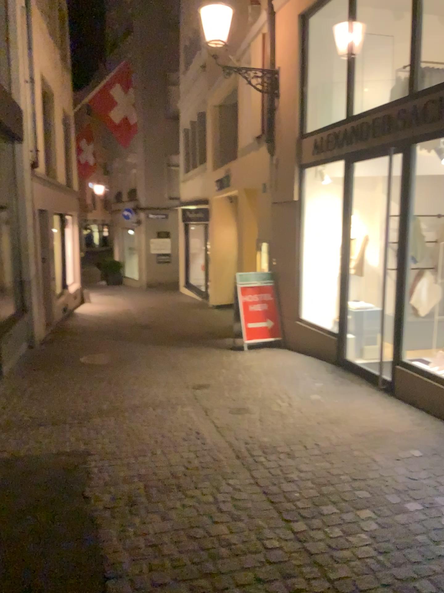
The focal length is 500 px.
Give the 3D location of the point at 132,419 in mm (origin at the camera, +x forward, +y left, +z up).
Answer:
(4430, 795, -1151)

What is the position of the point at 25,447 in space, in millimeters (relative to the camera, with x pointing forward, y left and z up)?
(3844, 1513, -1213)

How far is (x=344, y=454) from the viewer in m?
3.67

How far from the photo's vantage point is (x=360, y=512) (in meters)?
2.88

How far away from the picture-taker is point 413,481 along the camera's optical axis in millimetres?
3219

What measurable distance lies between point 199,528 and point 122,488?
0.67 meters

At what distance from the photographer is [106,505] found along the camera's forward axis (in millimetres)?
2959

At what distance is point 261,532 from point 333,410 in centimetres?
210

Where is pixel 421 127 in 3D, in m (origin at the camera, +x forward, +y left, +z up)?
(4.63, -1.86, 1.51)

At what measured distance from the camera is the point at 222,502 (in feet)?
9.84

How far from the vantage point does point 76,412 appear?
459 cm

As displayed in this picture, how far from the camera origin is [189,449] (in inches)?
149

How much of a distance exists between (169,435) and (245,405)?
3.25 feet

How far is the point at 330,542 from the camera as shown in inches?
102

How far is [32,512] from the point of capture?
2896 millimetres
